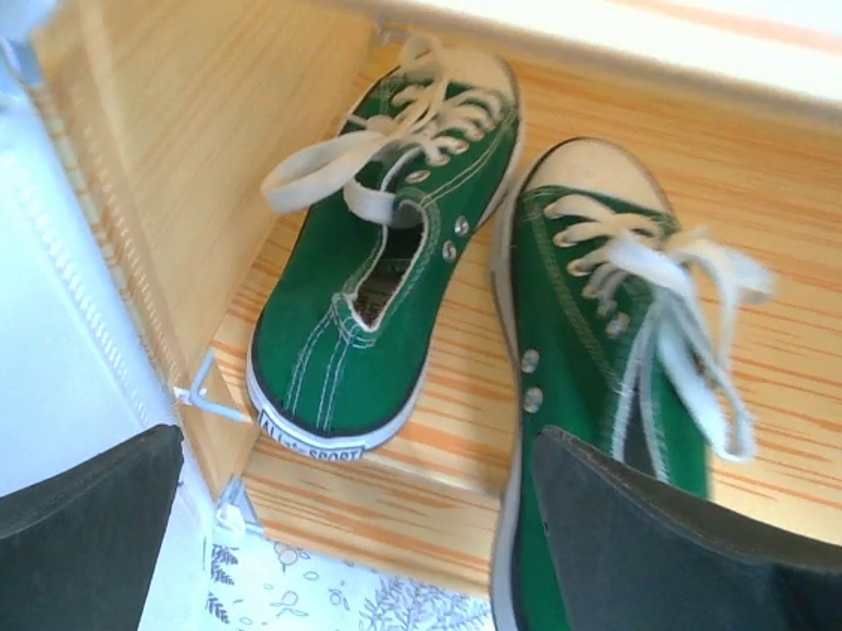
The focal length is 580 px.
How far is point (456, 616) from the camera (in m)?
0.336
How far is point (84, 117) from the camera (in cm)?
12.6
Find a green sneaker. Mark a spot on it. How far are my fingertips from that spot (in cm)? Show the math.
Where the fingertips would meet: pixel (354, 440), depth ≈ 14.9 cm
Green sneaker: pixel (422, 156), depth ≈ 23.2 cm
Forward = object depth − fingertip depth = 23.2 − 14.9 = 8.3 cm
Right of the fingertips ≈ 2.5 cm
Down from the fingertips ≈ -10.3 cm
Distance = √(forward² + right² + down²) = √(8.3² + 2.5² + (-10.3)²) = 13.5 cm
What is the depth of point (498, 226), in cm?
27.6
